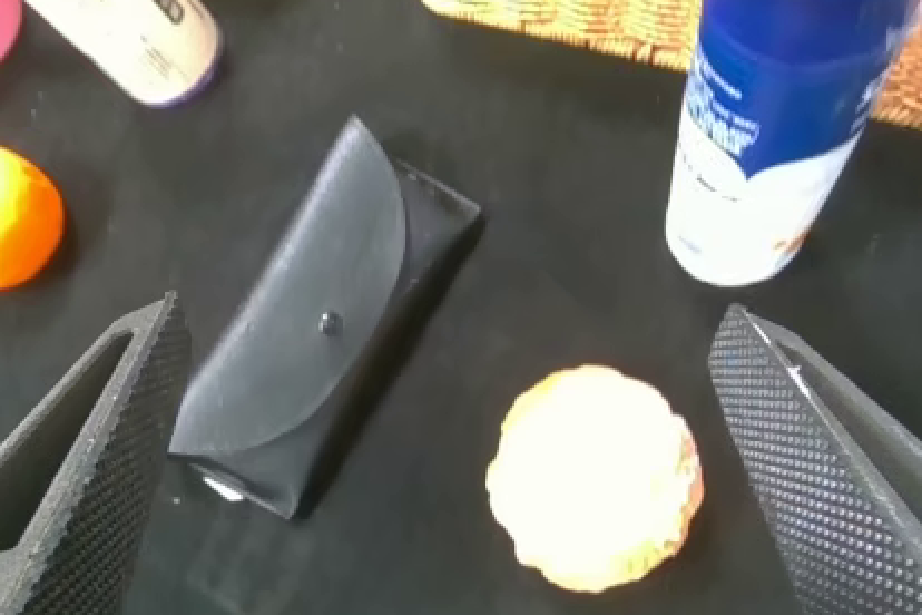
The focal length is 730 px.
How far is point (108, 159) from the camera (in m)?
0.407
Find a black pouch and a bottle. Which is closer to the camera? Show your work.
Black pouch: pixel (384, 221), depth ≈ 31.1 cm
Bottle: pixel (809, 18), depth ≈ 14.6 cm
Depths: 14.6 < 31.1
Answer: bottle
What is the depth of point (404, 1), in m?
0.369
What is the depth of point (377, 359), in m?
0.315
